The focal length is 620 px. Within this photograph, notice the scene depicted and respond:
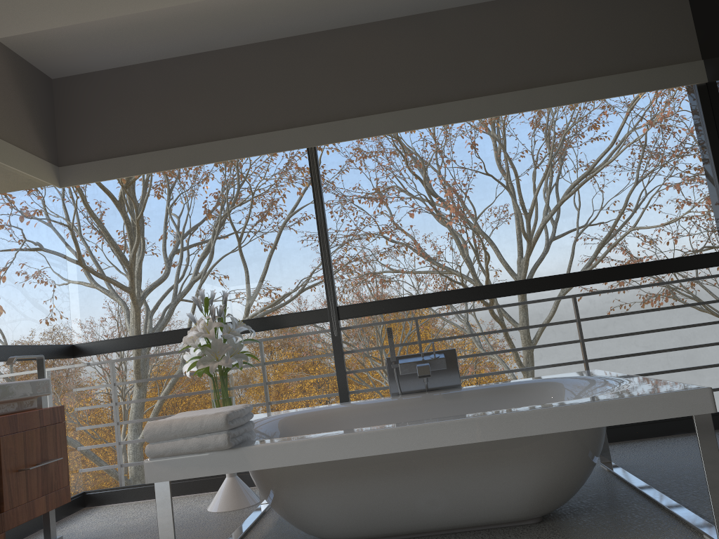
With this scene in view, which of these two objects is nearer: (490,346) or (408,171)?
(408,171)

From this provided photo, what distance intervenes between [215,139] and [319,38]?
101cm

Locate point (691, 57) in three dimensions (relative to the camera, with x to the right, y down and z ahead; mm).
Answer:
(2176, -1352, 4083)

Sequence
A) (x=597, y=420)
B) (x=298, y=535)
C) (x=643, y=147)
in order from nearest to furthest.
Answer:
(x=597, y=420), (x=298, y=535), (x=643, y=147)

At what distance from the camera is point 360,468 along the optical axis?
234cm

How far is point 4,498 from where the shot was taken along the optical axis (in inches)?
105

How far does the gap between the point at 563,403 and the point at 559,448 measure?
266 mm

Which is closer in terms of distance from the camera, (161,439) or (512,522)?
(161,439)

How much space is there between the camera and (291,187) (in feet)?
20.9

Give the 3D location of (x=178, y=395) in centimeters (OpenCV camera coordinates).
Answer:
(-235, 172, 809)

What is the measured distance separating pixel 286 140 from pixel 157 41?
1.08 m

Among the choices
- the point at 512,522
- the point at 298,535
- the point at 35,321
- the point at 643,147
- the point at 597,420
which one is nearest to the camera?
the point at 597,420

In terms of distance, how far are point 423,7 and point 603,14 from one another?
47.4 inches

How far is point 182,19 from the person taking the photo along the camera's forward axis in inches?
156

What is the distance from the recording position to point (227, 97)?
435cm

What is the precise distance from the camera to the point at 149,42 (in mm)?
4185

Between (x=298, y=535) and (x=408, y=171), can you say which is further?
(x=408, y=171)

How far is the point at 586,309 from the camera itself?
223 inches

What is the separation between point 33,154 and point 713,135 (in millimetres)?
4443

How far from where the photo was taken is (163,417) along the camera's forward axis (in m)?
7.97

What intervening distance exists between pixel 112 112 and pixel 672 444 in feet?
13.8

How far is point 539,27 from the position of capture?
4.20 m

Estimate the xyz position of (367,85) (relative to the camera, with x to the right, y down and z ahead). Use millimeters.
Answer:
(55, -1220, 4267)
